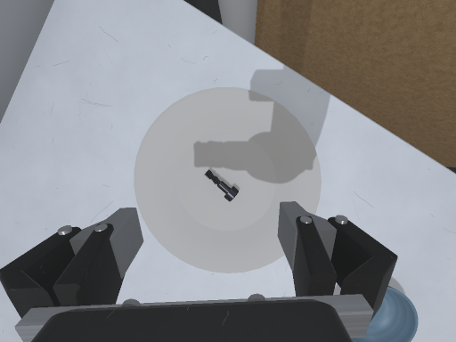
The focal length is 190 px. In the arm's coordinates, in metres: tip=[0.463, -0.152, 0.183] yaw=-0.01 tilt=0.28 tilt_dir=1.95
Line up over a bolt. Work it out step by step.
Bolt: at (228, 191)
Going straight down, the gripper lands at: (231, 180)
Gap right in the picture: about -0.003 m
Gap up in the picture: about -0.011 m
Picture right, in the arm's axes = (cos(yaw), sin(yaw)) = (cos(-0.01), sin(-0.01)) = (1.000, -0.010)
Picture up, in the arm's axes = (-sin(yaw), cos(yaw)) = (0.010, 1.000)
Move = gap right * picture right + gap up * picture up = -0.003 * (1.000, -0.010) + (-0.011) * (0.010, 1.000) = (-0.003, -0.011) m
Goal = tip + move = (0.463, -0.152) + (-0.003, -0.011) = (0.460, -0.163) m
Distance to move = sqrt((-0.003)^2 + (-0.011)^2) = 0.011 m
Lined up to begin with (within 0.02 m)? 0.011 < 0.02, so yes
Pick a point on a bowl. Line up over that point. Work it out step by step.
Bowl: at (393, 320)
Going straight down, the gripper lands at: (231, 180)
Gap right in the picture: about 0.206 m
Gap up in the picture: about -0.186 m
Picture right, in the arm's axes = (cos(yaw), sin(yaw)) = (cos(-0.01), sin(-0.01)) = (1.000, -0.010)
Picture up, in the arm's axes = (-sin(yaw), cos(yaw)) = (0.010, 1.000)
Move = gap right * picture right + gap up * picture up = 0.206 * (1.000, -0.010) + (-0.186) * (0.010, 1.000) = (0.204, -0.188) m
Goal = tip + move = (0.463, -0.152) + (0.204, -0.188) = (0.667, -0.340) m
Distance to move = sqrt(0.204^2 + (-0.188)^2) = 0.277 m
Lined up to begin with (within 0.02 m)? 0.277 >= 0.02, so no
